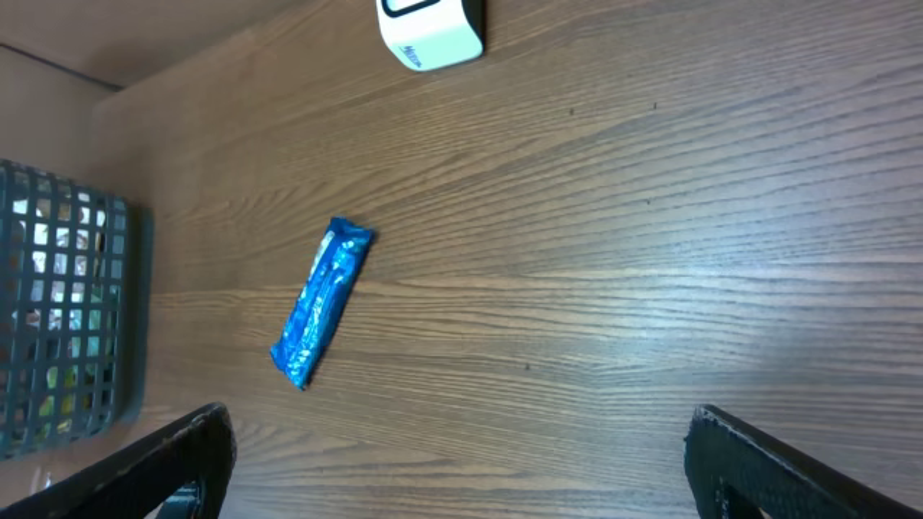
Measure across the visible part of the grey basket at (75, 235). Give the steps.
Actual size ≈ 34.1 cm
Edges: (75, 183), (75, 438)
Size in pixels = 438 − 183 = 255 px
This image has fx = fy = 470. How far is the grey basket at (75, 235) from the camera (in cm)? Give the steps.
Depth = focal length × actual size ÷ size in pixels = 470 × 34.1 ÷ 255 = 62.9 cm
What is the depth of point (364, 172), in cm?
51.4
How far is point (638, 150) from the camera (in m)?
0.37
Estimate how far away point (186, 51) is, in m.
0.76
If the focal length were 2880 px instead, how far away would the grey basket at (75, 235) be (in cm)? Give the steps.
Depth = focal length × actual size ÷ size in pixels = 2880 × 34.1 ÷ 255 = 385.1 cm
